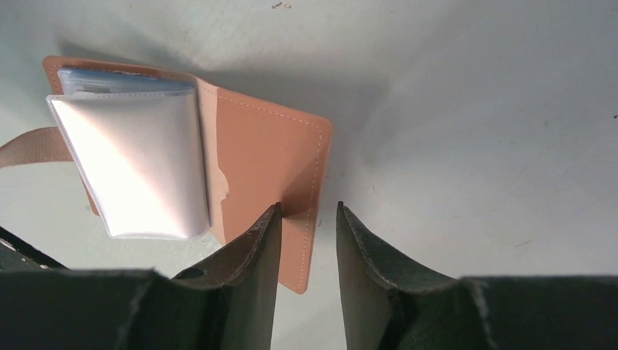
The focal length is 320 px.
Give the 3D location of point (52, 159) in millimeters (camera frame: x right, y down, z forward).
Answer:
(-153, -9, 184)

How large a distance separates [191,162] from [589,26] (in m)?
0.186

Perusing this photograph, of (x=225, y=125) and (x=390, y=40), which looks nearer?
(x=390, y=40)

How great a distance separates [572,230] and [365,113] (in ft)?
0.423

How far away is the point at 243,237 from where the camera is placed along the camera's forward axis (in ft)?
0.329

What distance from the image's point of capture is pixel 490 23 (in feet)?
0.412

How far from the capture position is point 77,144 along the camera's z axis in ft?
0.509

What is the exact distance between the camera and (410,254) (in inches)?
7.68

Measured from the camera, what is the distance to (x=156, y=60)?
0.519ft

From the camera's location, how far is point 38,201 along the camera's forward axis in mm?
231

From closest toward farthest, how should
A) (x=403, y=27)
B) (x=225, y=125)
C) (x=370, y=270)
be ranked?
(x=370, y=270) → (x=403, y=27) → (x=225, y=125)

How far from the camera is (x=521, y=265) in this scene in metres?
0.185

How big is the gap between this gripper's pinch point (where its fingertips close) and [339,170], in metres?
0.035

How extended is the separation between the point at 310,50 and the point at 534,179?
12.8 centimetres

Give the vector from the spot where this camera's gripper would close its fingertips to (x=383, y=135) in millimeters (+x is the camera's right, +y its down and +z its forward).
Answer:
(38, -37, 9)

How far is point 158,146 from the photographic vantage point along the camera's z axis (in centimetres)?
15.8

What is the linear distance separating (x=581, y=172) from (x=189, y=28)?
200 millimetres

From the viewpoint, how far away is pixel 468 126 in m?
0.148

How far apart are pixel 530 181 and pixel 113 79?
0.698 feet

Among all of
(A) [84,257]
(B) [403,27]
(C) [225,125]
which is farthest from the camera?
(A) [84,257]

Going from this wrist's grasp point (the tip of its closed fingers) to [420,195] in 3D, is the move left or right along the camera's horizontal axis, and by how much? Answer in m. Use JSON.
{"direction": "right", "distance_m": 0.061}

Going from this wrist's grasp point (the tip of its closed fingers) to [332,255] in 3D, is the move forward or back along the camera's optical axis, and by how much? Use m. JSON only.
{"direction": "forward", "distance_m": 0.058}

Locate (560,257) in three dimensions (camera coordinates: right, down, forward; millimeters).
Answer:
(142, 47, 177)

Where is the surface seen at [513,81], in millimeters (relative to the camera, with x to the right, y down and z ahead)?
(87, -41, 135)

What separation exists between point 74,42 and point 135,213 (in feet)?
0.310

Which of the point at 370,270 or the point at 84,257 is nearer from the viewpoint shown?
the point at 370,270
